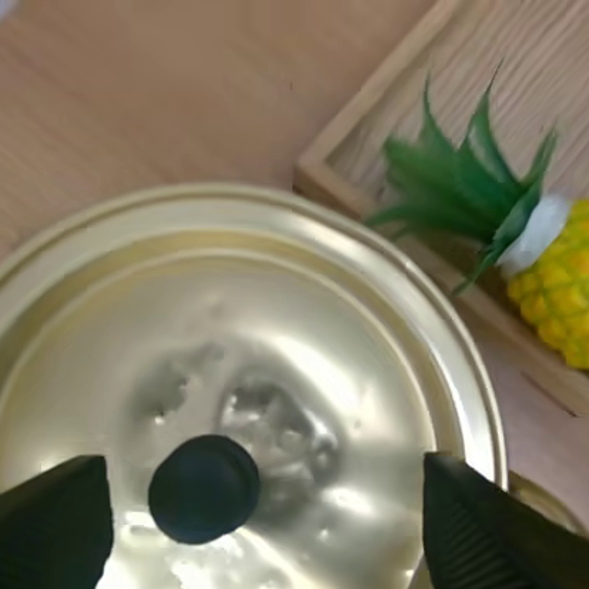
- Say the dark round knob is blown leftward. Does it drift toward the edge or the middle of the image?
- the edge
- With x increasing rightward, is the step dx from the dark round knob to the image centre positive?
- yes
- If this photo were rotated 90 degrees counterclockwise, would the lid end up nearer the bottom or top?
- bottom
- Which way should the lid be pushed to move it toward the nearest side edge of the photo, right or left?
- left
